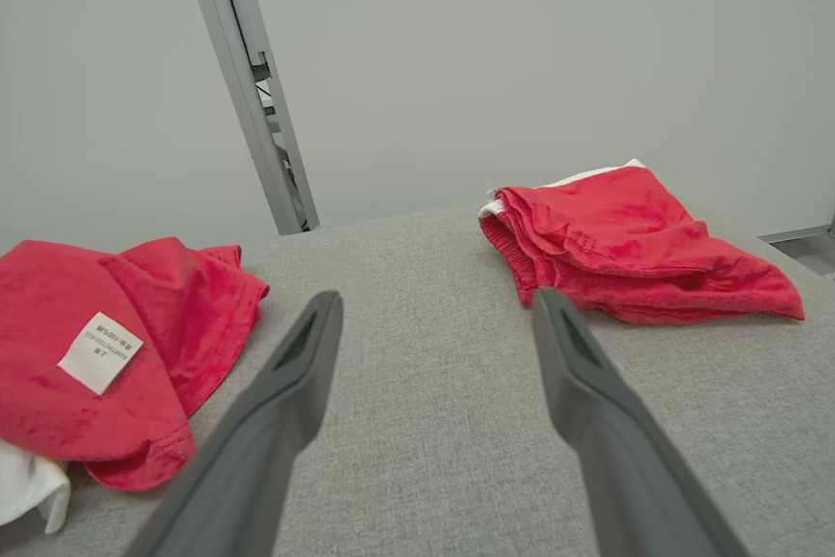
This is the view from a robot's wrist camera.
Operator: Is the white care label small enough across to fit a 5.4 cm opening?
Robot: yes
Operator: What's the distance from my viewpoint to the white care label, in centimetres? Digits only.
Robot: 22.1
